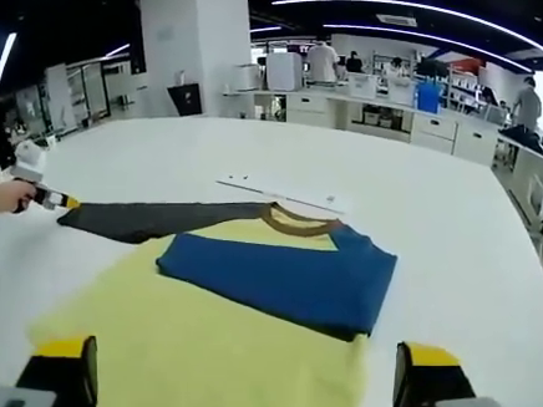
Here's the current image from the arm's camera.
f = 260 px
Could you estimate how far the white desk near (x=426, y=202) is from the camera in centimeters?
49.8

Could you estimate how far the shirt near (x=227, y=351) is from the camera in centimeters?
22.9

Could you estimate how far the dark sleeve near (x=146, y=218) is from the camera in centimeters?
44.9

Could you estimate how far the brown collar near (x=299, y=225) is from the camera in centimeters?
42.2

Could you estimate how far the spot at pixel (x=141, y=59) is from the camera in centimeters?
277.9

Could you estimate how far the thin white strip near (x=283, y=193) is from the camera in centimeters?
52.7

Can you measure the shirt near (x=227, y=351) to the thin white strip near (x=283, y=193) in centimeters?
34.8

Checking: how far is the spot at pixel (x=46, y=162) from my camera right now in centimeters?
92.8

